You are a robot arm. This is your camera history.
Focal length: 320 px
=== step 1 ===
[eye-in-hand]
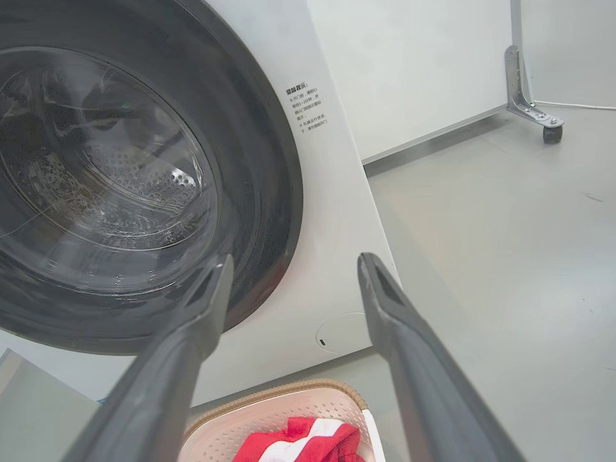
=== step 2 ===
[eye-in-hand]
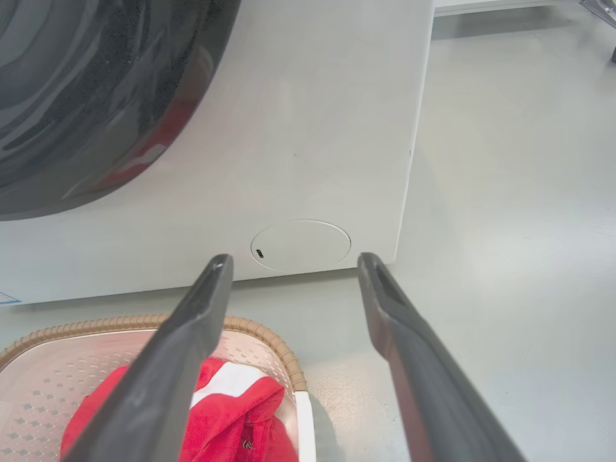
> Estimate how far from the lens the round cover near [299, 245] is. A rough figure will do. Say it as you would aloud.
Three hundred eighty-five millimetres
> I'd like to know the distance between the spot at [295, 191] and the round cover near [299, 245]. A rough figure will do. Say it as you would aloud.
Eighty-nine millimetres
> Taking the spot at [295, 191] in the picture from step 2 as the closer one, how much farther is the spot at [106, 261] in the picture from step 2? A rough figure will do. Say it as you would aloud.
Sixty-seven millimetres
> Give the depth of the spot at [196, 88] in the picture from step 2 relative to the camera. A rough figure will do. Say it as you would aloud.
Two hundred fifteen millimetres
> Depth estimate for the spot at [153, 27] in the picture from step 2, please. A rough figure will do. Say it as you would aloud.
One hundred eighty-nine millimetres
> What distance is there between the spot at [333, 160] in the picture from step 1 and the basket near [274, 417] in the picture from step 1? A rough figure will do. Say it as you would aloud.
Three hundred eighty-eight millimetres
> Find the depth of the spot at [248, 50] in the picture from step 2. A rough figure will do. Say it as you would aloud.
Two hundred fourteen millimetres
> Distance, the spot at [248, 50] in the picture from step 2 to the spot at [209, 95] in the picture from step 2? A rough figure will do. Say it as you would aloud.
Forty-three millimetres
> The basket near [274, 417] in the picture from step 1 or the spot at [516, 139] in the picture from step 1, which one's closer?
The basket near [274, 417] in the picture from step 1
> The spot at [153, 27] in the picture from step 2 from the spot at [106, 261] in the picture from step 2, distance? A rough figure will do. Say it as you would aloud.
Two hundred ninety-four millimetres
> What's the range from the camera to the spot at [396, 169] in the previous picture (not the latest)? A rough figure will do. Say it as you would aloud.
One thousand one hundred ninety-five millimetres
